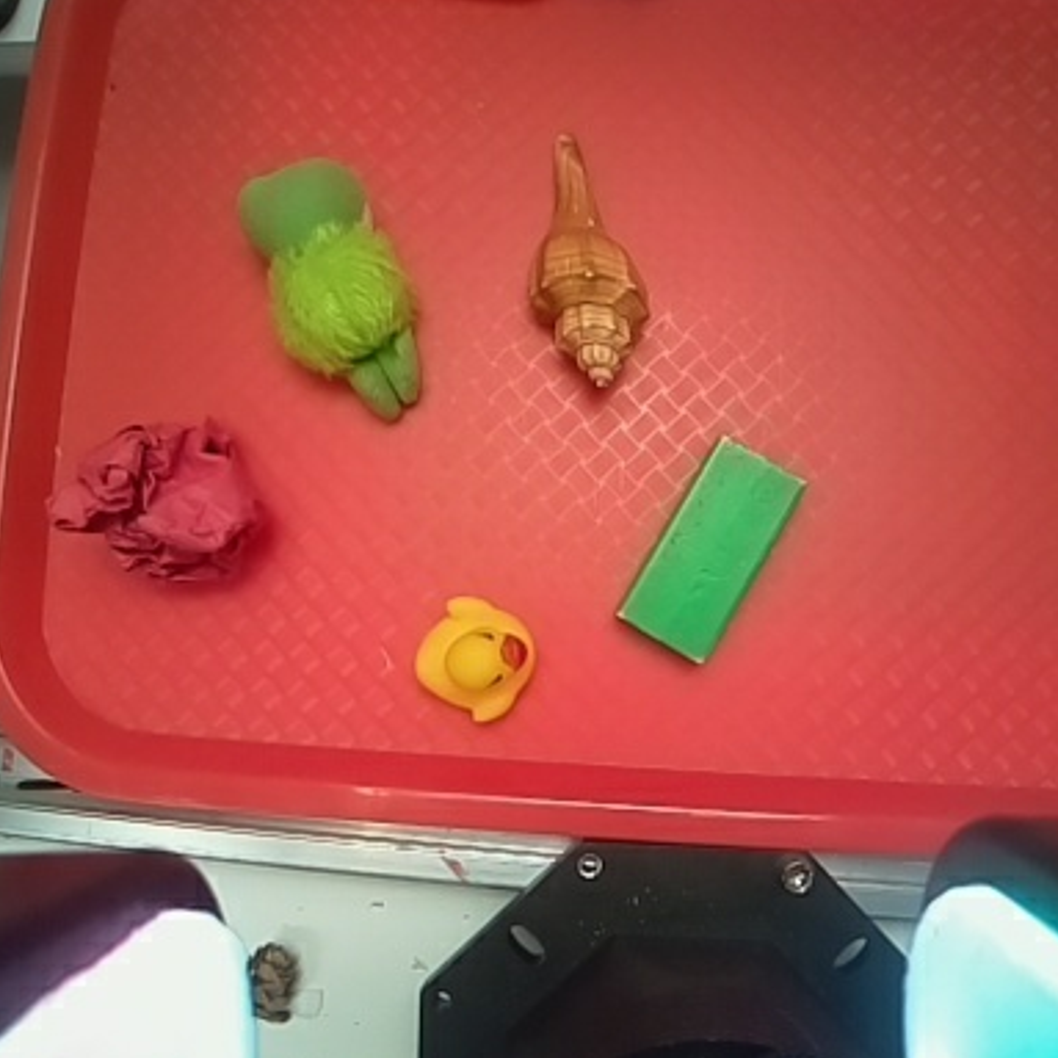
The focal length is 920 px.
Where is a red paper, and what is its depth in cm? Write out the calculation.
Location: (161, 490)
Endpoints: (94, 451), (244, 539)
Size in pixels = sqrt((244 - 94)**2 + (539 - 451)**2) = 174 px
Actual size ~ 4.7 cm
Distance from the camera = focal length * actual size / size in pixels = 920 * 4.7 / 174 = 24.9 cm
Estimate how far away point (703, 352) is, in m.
0.28
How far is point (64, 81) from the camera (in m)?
0.29
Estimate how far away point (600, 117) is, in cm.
29.2
